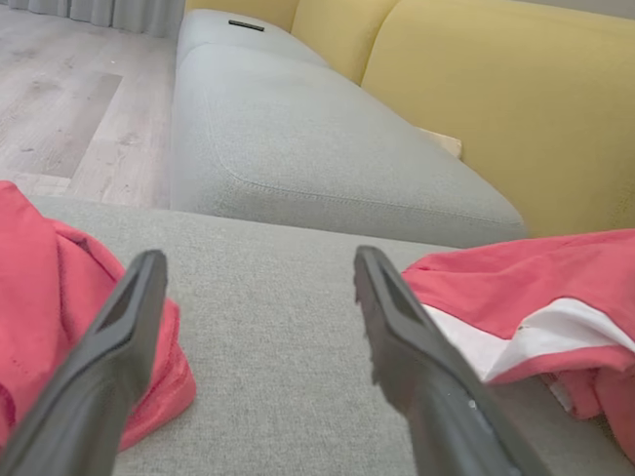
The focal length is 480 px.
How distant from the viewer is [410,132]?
1.07 meters

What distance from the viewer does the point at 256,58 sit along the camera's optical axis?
1.32 metres

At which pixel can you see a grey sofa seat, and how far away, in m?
(296, 143), 0.760 m

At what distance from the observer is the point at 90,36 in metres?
2.83

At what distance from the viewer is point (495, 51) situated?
106.8 cm

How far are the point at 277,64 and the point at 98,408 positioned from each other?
4.426ft

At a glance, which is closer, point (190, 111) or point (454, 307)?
point (454, 307)

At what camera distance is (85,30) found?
2.89 meters

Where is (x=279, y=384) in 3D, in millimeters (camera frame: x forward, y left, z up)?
(275, 22, -84)

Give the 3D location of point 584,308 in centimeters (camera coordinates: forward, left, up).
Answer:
(27.3, -14.2, -3.8)

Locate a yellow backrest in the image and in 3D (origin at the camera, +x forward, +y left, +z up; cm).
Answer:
(569,104), at (86.6, -43.1, 23.1)

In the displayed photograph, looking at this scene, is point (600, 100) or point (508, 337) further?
point (600, 100)

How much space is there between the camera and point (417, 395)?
0.08 m

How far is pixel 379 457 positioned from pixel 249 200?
44.9cm

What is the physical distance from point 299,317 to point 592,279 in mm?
178

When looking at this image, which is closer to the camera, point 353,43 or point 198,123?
point 198,123

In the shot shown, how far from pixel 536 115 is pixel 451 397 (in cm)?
97.0

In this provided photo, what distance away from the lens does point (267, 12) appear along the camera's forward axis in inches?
104.94

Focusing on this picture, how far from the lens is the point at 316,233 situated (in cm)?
49.4
